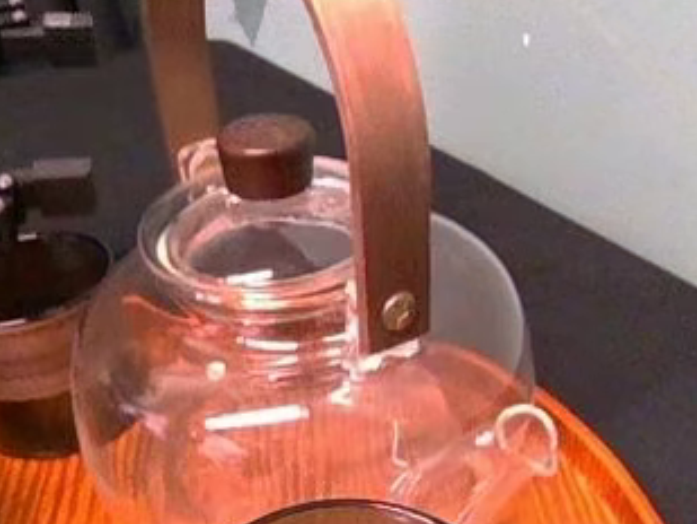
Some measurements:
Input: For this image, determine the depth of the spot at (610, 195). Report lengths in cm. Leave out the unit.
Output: 45.9
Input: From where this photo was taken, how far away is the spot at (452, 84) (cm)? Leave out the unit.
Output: 55.4
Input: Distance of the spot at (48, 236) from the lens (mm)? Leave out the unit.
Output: 352
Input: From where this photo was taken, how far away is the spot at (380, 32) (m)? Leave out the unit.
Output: 0.202
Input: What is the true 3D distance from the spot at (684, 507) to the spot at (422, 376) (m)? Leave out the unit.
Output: 0.121
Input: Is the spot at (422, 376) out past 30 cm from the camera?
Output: No.
